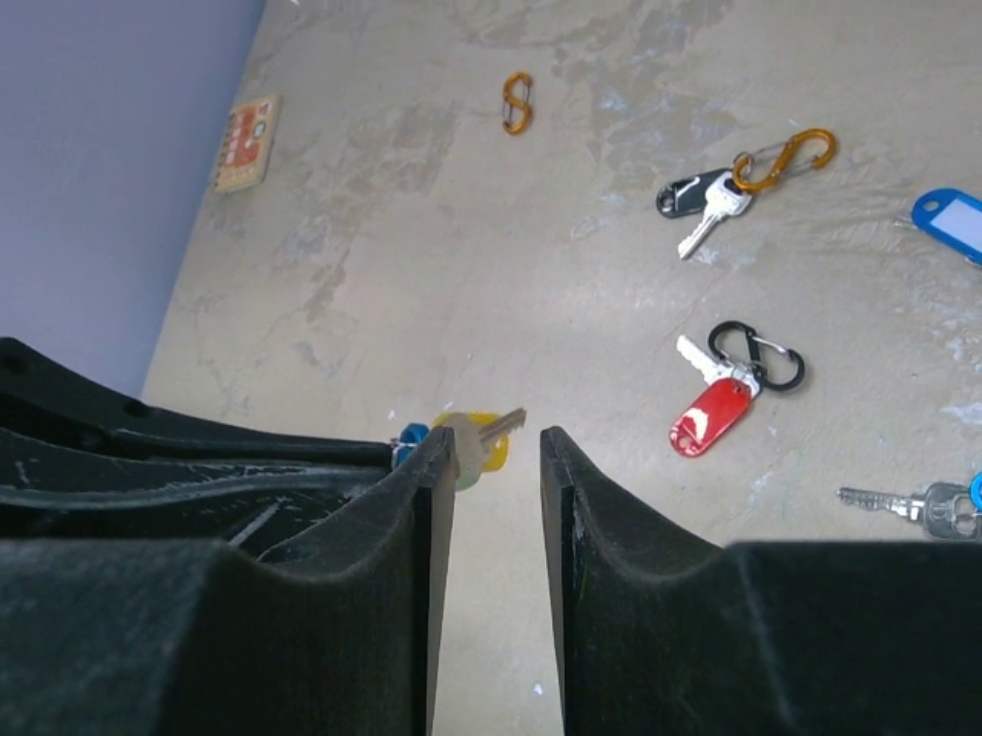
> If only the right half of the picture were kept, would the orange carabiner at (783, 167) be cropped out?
no
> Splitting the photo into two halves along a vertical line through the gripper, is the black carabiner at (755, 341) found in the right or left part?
right
